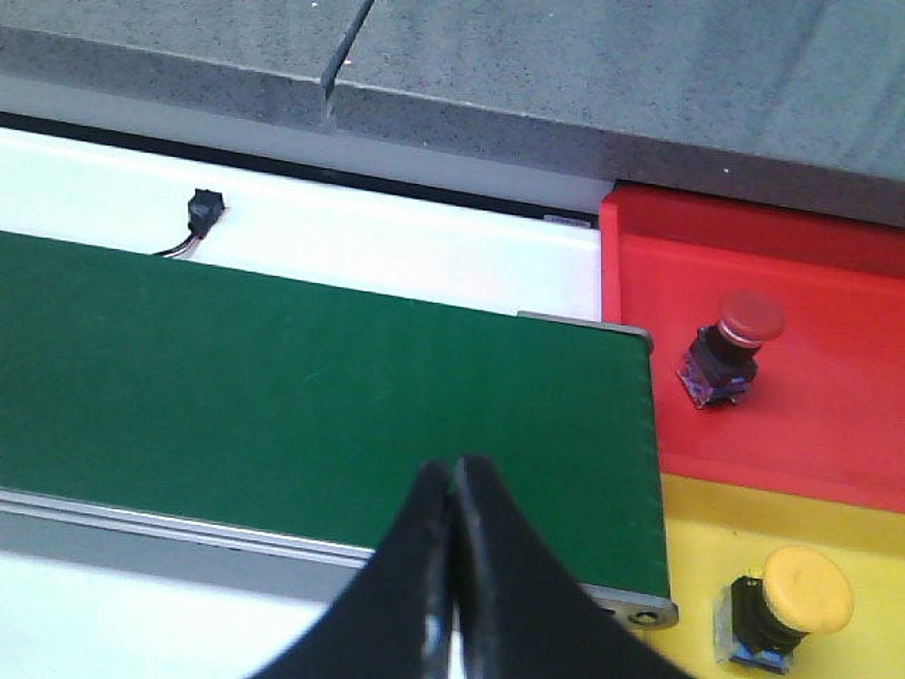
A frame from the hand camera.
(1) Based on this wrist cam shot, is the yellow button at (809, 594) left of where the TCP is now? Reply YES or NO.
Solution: NO
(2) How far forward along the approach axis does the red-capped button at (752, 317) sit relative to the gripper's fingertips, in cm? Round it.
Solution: 27 centimetres in the pointing direction.
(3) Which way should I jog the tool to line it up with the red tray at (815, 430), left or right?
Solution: Right, that's it.
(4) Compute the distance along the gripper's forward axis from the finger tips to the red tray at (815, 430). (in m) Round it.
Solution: Around 0.28 metres to go.
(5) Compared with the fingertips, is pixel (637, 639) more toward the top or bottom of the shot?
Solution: Pixel (637, 639) is nearer the bottom of the shot than the fingertips.
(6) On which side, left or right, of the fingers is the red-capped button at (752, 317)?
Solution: Right, judging by the image.
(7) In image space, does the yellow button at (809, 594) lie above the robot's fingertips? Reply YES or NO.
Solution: NO.
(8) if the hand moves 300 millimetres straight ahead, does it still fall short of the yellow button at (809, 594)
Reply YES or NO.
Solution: NO
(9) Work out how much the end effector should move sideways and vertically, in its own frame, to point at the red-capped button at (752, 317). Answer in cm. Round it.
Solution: Go 17 centimetres to the right and 6 centimetres down.
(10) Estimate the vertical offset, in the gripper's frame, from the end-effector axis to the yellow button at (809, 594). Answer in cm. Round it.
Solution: The up/down move of the end effector in its own frame that lines it up with the yellow button at (809, 594) is 14 centimetres down.
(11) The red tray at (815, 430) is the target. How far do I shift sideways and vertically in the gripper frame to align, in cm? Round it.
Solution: To center the red tray at (815, 430) on the tool axis, the gripper moves 23 centimetres to the right and 14 centimetres down.
